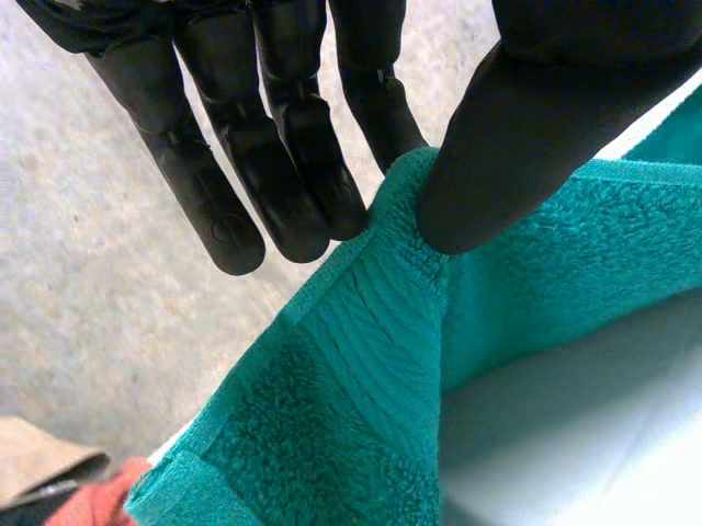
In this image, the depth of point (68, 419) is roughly 21.7 inches.
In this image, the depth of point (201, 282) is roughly 25.1 inches.
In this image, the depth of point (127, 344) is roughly 23.1 inches.
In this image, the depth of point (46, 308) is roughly 21.5 inches.
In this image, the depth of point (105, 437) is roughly 22.4 inches.
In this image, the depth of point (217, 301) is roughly 25.5 inches.
